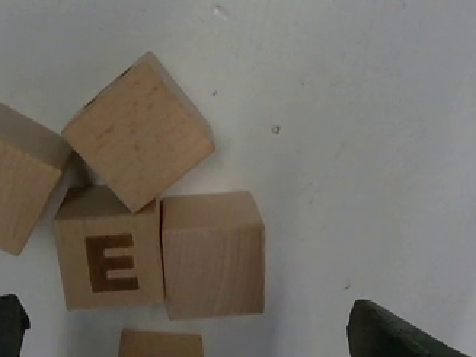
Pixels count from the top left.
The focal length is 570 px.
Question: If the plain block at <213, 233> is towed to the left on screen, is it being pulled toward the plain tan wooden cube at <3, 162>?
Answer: Yes

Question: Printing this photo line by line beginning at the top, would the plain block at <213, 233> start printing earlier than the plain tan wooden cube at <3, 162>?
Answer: No

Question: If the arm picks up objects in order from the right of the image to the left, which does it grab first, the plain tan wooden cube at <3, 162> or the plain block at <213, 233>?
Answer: The plain block

